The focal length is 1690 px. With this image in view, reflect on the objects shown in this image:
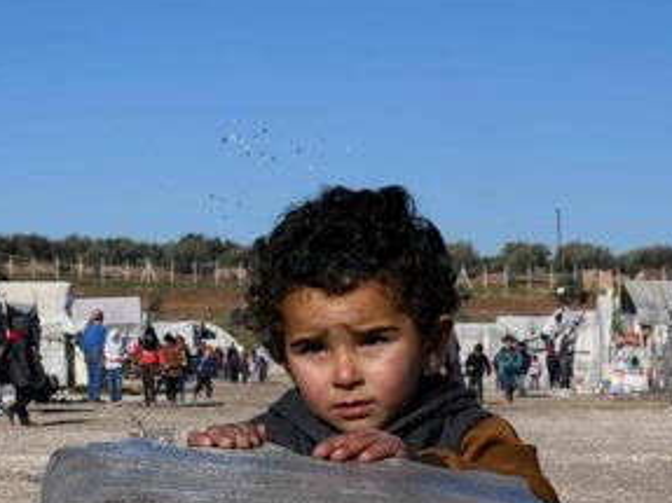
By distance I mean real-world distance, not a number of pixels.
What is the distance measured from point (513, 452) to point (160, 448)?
0.61m

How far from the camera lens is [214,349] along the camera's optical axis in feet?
155

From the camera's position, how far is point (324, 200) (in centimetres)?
304

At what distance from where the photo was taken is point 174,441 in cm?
272

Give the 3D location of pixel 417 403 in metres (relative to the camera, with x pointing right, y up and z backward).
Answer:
(0.14, -0.26, -2.92)

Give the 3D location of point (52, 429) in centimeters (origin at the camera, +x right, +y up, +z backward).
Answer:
(-437, -275, -2583)

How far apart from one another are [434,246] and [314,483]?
759mm

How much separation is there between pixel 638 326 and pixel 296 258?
5165 centimetres

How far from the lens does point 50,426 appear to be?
26.6m

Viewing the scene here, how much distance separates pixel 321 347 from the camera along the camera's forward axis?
2.92m

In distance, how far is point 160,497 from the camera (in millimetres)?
2264

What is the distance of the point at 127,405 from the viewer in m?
36.5

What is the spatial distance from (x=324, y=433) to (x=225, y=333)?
65066mm

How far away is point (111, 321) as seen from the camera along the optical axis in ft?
184

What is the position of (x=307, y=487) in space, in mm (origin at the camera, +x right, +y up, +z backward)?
(-38, -322, -2295)

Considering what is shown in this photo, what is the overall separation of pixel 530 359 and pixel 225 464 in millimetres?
51308

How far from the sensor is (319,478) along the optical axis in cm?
232
